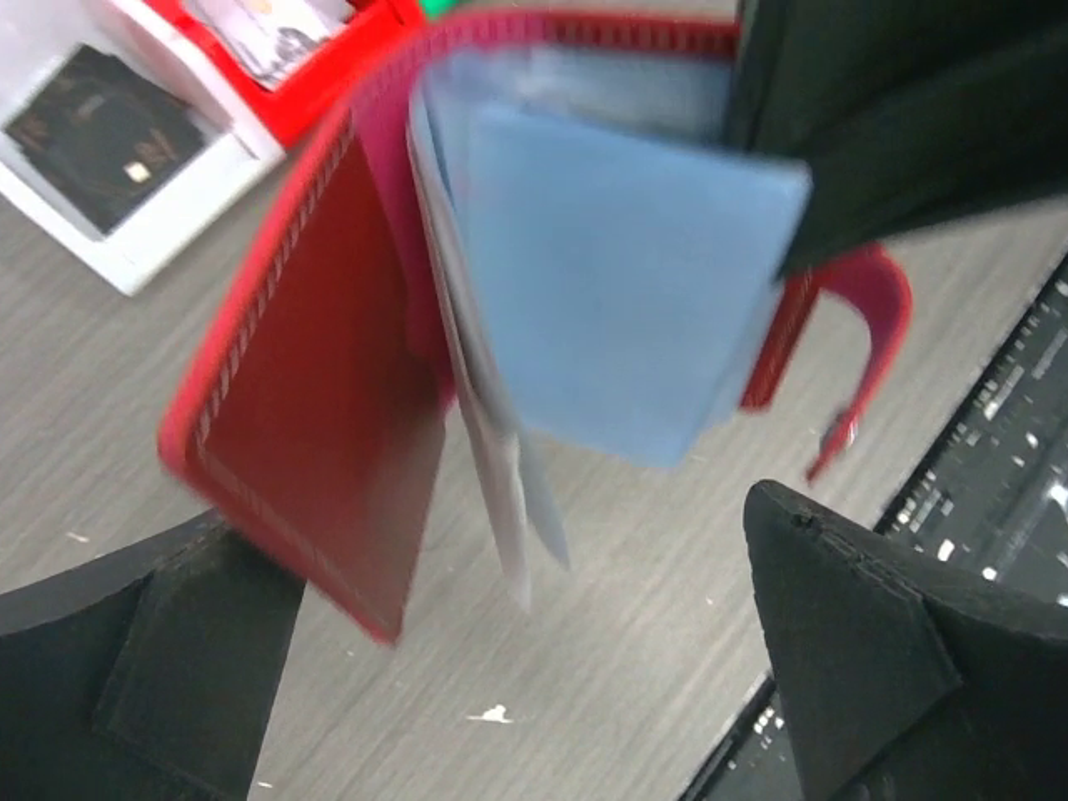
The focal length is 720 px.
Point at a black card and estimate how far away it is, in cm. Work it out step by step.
Position in the image: (104, 132)
Edge pixels: (55, 186), (153, 84)
Span in the image = sqrt((153 - 55)^2 + (186 - 84)^2) = 141 px
Real span ≈ 8.5 cm
Distance from the camera = focal length * real span / span in the image = 720 * 8.5 / 141 = 43.4 cm
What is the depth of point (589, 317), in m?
0.138
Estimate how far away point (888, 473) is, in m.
0.414
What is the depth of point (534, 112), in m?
0.116
